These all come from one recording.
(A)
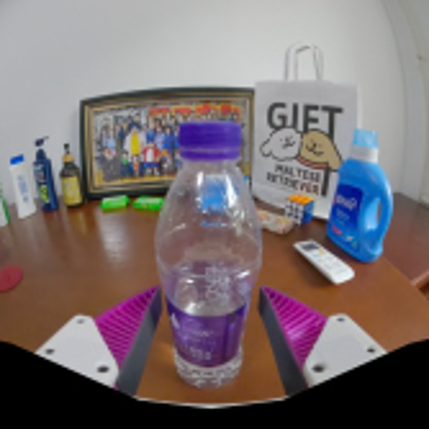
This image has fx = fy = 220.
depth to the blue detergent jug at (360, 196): 34.6 cm
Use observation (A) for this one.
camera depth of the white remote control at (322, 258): 34.8 cm
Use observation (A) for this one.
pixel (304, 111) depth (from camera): 47.5 cm
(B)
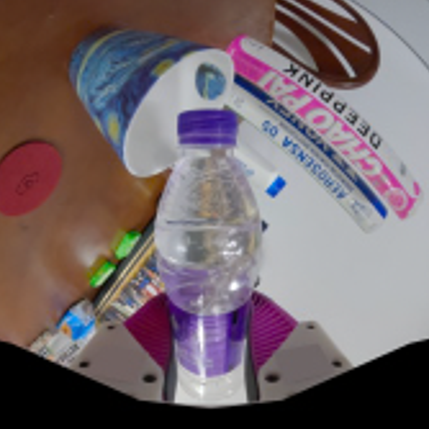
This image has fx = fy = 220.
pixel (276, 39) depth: 49.1 cm
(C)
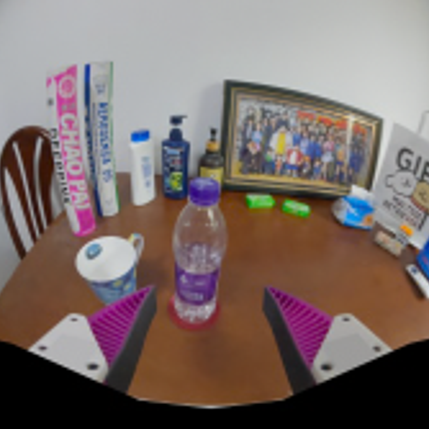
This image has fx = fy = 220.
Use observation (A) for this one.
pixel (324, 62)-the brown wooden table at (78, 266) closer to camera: the brown wooden table at (78, 266)
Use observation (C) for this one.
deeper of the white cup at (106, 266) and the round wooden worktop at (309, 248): the round wooden worktop
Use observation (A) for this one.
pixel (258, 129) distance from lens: 59.5 cm
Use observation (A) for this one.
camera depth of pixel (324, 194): 49.7 cm
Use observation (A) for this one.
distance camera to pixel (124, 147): 65.9 cm
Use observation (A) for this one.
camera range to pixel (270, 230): 47.1 cm
